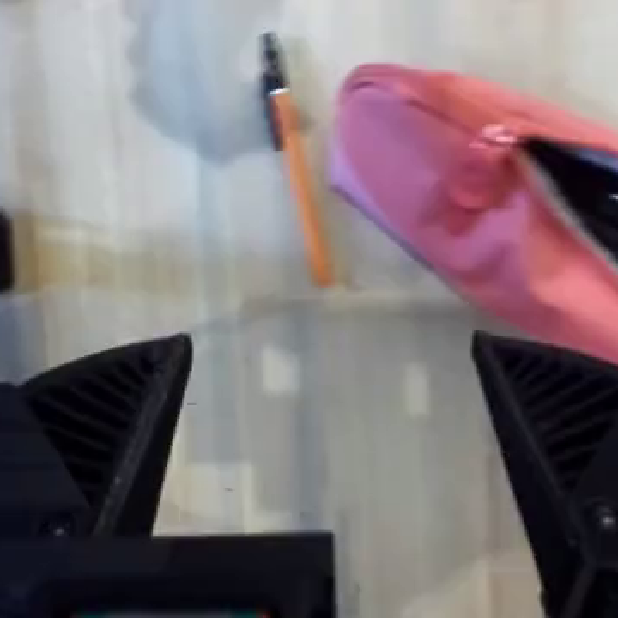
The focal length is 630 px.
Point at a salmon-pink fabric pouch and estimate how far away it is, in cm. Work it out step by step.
Position in the image: (442, 169)
Opposite edges: (503, 318), (594, 124)
Apparent size = √((594 - 503)² + (318 - 124)²) = 214 px
Physical size ≈ 10.3 cm
Depth = focal length × physical size / apparent size = 630 × 10.3 / 214 = 30.3 cm
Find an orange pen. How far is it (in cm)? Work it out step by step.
Position in the image: (280, 110)
Opposite edges: (262, 36), (325, 286)
Apparent size = √((325 - 262)² + (286 - 36)²) = 258 px
Physical size ≈ 14.7 cm
Depth = focal length × physical size / apparent size = 630 × 14.7 / 258 = 35.9 cm
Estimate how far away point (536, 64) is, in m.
0.358
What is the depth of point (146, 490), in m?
0.165
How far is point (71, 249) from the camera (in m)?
0.369
